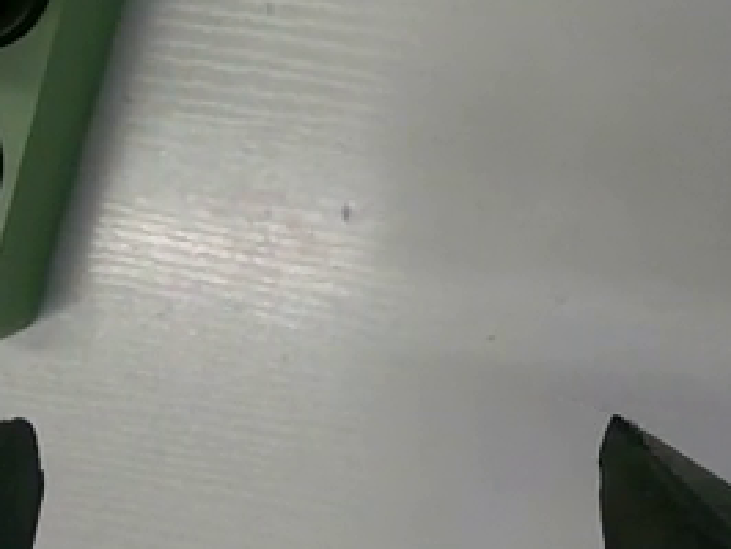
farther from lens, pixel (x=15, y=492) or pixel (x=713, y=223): pixel (x=713, y=223)
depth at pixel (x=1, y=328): 26 cm
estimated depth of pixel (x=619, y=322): 25 cm
